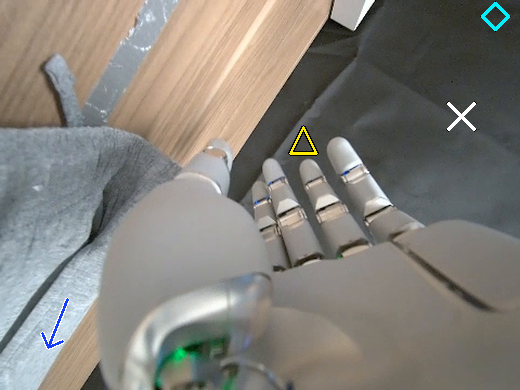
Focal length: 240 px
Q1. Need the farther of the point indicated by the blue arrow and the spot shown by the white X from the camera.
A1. the spot shown by the white X

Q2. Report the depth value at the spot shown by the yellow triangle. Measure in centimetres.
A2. 38.2 centimeters

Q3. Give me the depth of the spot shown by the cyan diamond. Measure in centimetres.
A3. 36.1 centimeters

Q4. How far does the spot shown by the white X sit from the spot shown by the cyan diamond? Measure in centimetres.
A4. 13.2 centimeters

